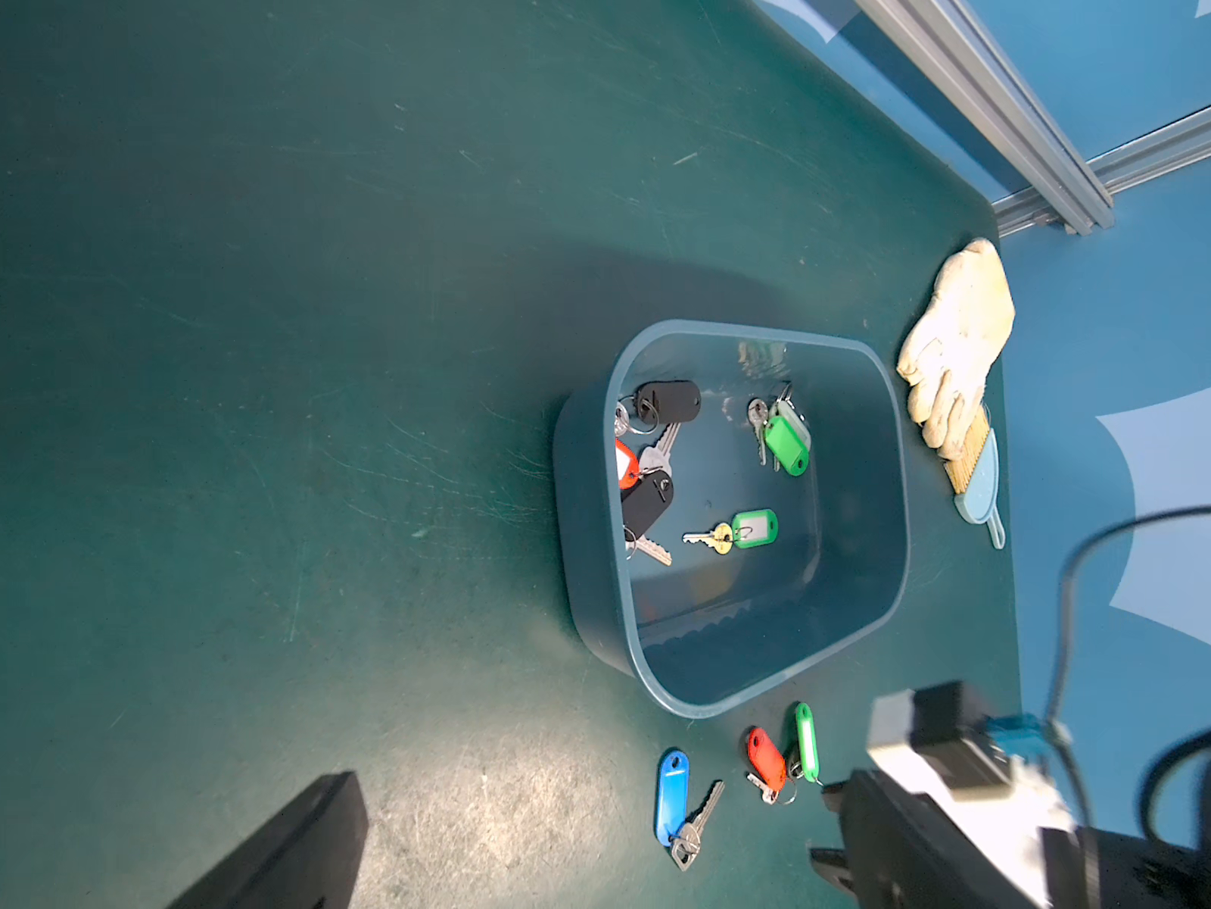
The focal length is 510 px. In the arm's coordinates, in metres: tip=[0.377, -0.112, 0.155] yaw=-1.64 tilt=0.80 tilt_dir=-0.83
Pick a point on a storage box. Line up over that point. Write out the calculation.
Storage box: at (580, 550)
Where the gripper would land: (404, 631)
Error right in the image: about 0.068 m
Error up in the image: about 0.031 m
Image right, in the arm's axes = (cos(yaw), sin(yaw)) = (cos(-1.64), sin(-1.64)) = (-0.069, -0.998)
Image up, in the arm's axes = (-sin(yaw), cos(yaw)) = (0.998, -0.069)
Move = error right * image right + error up * image up = 0.068 * (-0.069, -0.998) + 0.031 * (0.998, -0.069) = (0.026, -0.070) m
Target = tip + move = (0.377, -0.112) + (0.026, -0.070) = (0.403, -0.182) m
Length of the move = sqrt(0.026^2 + (-0.070)^2) = 0.075 m
Already lined up (within 0.02 m)? 0.075 >= 0.02, so no
